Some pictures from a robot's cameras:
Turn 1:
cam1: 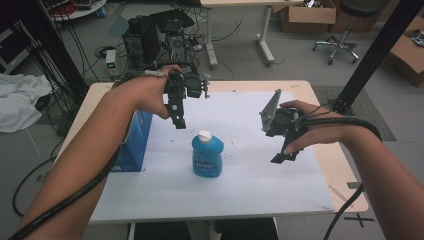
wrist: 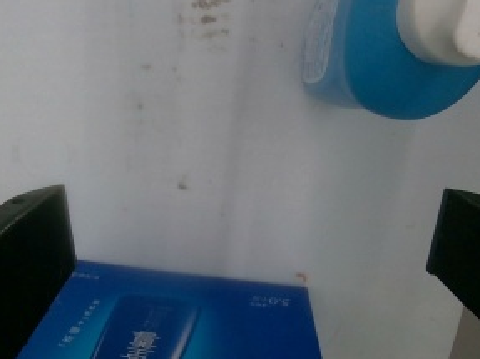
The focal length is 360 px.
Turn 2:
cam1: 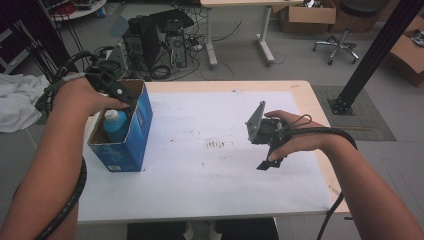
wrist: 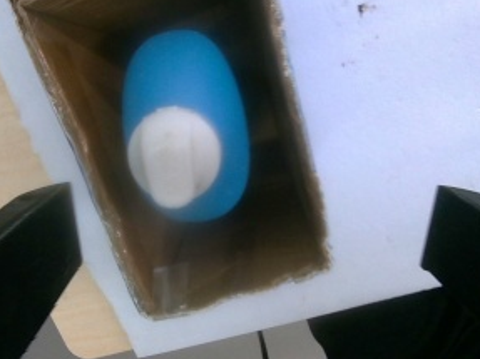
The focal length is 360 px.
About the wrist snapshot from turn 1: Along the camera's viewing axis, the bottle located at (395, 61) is 12.0 centimetres out.
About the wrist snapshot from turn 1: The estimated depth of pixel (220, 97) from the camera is 29.2 centimetres.
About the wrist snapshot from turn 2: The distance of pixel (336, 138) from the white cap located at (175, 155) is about 22.6 centimetres.
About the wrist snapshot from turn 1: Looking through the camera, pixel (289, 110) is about 29.3 centimetres away.
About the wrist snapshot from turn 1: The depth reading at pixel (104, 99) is 29.6 centimetres.
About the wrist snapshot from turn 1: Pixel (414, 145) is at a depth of 29.7 centimetres.
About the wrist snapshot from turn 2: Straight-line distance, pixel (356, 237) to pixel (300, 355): 93.5 centimetres.
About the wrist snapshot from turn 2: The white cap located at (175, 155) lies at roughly 11.7 centimetres from the camera.
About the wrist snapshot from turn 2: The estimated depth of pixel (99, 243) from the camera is 34.6 centimetres.
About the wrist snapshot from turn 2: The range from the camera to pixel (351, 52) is 29.9 centimetres.
